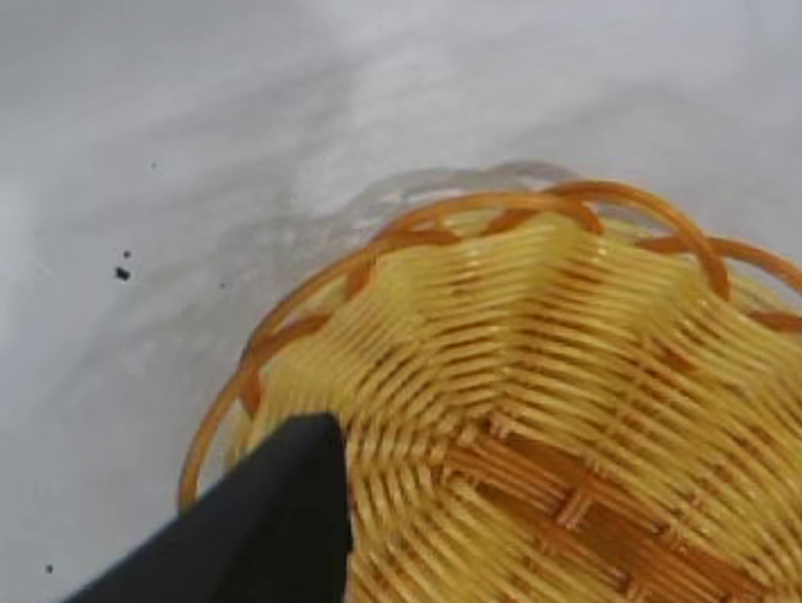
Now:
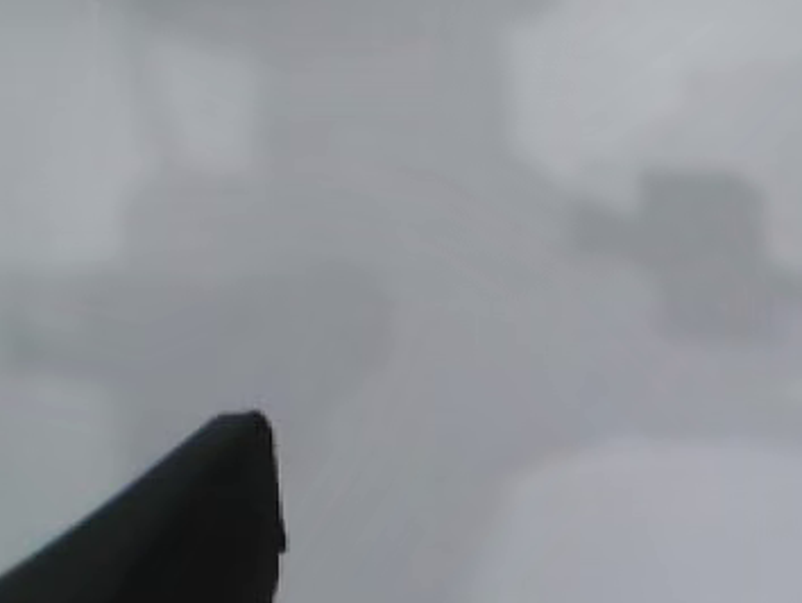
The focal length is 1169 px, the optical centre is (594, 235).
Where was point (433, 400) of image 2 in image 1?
out of view
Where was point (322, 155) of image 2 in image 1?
out of view
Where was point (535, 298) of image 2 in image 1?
out of view
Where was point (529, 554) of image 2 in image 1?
out of view
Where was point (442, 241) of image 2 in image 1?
out of view
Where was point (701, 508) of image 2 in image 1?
out of view
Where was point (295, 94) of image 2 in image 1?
out of view
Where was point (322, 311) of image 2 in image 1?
out of view
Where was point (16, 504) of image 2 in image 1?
out of view
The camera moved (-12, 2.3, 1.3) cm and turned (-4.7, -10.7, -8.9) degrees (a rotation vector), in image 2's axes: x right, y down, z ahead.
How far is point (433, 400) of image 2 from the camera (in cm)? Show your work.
Same point in image 1: out of view, so can't triangulate
Depth ~ 23.8 cm
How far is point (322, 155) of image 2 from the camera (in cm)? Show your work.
Same point in image 1: out of view, so can't triangulate
Depth ~ 22.9 cm
